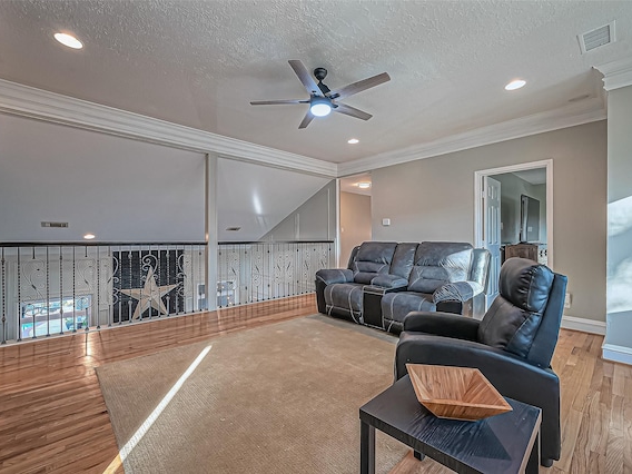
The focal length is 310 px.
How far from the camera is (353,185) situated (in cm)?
759

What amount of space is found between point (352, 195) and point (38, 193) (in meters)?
6.47

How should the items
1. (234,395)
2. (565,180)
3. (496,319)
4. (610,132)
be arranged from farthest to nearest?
(565,180), (610,132), (234,395), (496,319)

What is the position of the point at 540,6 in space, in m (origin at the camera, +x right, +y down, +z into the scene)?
(1.45, -1.49, 2.05)

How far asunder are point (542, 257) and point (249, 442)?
22.7 ft

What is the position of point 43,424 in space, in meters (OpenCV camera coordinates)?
(-1.63, 1.12, 1.81)

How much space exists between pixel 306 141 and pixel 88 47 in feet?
9.98

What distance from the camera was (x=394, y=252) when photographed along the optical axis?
4465 mm

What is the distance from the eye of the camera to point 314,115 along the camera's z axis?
9.71ft

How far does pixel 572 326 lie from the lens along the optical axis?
383 centimetres

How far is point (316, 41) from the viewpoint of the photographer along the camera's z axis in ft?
7.77

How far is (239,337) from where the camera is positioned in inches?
133

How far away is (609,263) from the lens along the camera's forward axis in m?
2.90

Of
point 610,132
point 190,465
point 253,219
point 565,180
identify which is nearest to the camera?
point 190,465

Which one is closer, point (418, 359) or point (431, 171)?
point (418, 359)

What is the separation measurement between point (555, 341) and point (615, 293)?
204 centimetres

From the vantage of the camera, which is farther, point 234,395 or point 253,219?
point 253,219

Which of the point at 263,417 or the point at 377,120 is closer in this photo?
the point at 263,417

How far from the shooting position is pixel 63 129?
3.54 metres

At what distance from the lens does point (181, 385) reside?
231 centimetres

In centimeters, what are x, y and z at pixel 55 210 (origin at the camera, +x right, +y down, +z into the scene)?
(-394, -39, 457)

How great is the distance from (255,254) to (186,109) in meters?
4.42

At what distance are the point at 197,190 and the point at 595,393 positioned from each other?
5.36 metres
